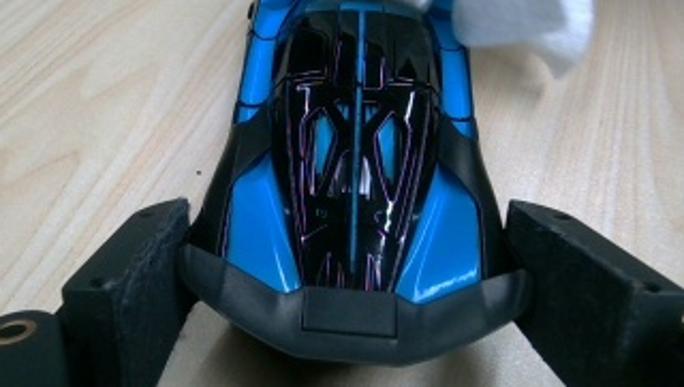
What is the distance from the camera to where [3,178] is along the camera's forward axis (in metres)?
0.13

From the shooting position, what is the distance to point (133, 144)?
0.14 meters

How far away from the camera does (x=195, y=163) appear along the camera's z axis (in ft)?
0.45

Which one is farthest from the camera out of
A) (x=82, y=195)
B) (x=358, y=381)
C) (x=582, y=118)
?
(x=582, y=118)

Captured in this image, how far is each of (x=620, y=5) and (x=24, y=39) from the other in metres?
0.22

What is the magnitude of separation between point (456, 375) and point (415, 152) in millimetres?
56

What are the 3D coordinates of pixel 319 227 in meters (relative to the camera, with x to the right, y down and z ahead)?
(-0.004, 0.006, 0.084)

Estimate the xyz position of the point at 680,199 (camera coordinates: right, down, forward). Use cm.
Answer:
(9.7, 0.2, 14.0)

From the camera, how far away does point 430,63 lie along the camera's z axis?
0.340 ft

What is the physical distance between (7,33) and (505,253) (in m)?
0.19

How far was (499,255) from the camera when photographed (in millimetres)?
85

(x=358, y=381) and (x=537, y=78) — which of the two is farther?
(x=537, y=78)

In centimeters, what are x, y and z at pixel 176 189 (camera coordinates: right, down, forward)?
(-4.9, -0.1, 13.4)

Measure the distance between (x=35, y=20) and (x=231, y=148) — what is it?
5.19 inches

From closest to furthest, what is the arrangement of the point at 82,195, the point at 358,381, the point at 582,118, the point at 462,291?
the point at 462,291, the point at 358,381, the point at 82,195, the point at 582,118

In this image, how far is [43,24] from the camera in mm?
167

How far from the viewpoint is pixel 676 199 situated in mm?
140

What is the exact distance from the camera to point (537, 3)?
0.12m

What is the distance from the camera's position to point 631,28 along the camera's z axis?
177mm

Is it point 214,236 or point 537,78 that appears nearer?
point 214,236

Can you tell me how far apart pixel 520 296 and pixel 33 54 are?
175mm
